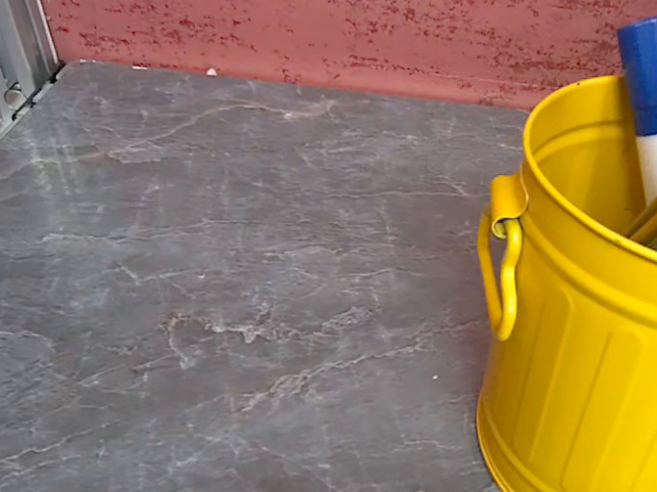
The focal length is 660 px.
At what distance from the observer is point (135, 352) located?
0.910 ft

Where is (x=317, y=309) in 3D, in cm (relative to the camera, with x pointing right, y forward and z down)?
(-0.2, 28.9, 2.6)

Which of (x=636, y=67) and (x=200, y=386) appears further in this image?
(x=200, y=386)

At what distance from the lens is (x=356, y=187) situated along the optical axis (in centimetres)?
35.4

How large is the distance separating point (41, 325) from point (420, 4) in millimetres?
278

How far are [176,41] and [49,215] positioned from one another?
180mm

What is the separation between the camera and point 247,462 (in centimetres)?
23.7

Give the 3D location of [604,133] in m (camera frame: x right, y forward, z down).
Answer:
(0.091, 0.205, -0.035)

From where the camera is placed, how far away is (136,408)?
257 millimetres

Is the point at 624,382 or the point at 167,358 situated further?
the point at 167,358

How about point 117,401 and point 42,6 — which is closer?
point 117,401

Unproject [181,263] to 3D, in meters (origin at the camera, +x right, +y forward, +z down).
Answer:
(-0.061, 0.313, 0.008)

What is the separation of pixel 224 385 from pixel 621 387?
0.153m

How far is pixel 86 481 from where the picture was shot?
237 mm

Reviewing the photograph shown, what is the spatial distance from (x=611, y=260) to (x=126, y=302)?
0.213 m

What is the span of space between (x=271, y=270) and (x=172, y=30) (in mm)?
230

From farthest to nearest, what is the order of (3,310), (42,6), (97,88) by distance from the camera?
1. (42,6)
2. (97,88)
3. (3,310)

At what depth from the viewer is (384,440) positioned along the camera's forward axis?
239 millimetres

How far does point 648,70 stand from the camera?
0.589 ft

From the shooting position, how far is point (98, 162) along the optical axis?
37.3 centimetres

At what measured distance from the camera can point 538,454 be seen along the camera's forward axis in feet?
0.638

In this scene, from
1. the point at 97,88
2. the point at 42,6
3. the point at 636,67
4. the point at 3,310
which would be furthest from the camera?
the point at 42,6

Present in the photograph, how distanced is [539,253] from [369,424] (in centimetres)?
10.8
